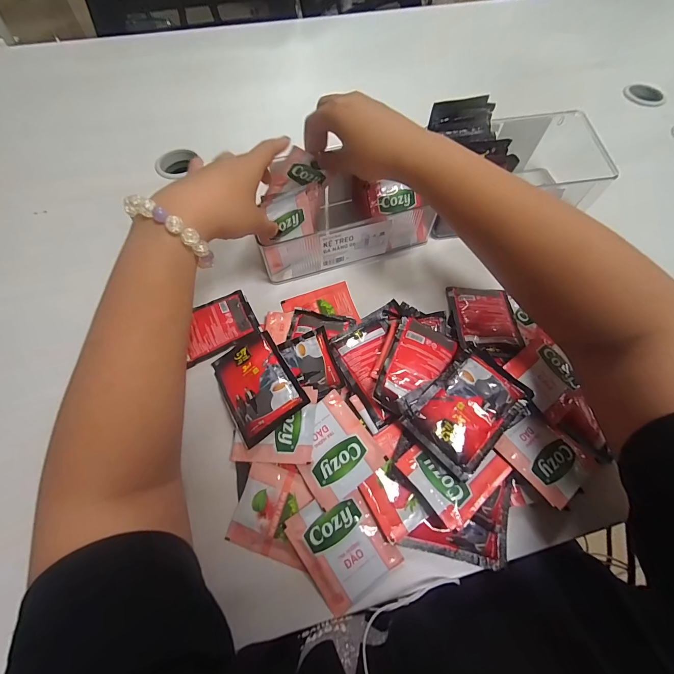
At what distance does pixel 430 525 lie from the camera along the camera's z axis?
0.856ft

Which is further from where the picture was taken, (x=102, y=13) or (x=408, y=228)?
(x=102, y=13)

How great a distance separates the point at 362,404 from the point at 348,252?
0.579 feet

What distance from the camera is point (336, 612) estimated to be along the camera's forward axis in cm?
23.7

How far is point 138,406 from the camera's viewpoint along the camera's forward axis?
0.23m

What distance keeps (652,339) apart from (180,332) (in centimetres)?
32.6

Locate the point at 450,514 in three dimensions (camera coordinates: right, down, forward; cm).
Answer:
(8.7, 13.6, 24.7)

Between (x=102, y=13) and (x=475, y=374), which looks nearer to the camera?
(x=475, y=374)

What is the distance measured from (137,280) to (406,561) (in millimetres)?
289

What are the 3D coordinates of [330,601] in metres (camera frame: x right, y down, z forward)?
(-0.005, 0.197, 0.240)

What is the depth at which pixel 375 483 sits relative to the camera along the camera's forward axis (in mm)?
261

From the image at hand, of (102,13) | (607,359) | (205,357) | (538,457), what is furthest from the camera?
(102,13)

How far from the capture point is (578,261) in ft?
0.73

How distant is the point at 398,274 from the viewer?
387 millimetres

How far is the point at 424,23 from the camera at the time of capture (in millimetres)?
798

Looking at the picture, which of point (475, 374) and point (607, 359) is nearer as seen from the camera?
point (607, 359)

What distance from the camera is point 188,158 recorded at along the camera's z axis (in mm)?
490

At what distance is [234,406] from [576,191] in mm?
476

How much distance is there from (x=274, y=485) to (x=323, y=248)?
9.36 inches

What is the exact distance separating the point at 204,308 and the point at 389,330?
20.0 cm

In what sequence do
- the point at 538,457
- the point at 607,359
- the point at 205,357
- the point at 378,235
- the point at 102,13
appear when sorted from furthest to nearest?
the point at 102,13
the point at 378,235
the point at 205,357
the point at 538,457
the point at 607,359

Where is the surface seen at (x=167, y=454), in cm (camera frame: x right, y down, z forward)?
(-13.0, 9.0, 24.7)

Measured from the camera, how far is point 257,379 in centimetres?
30.0
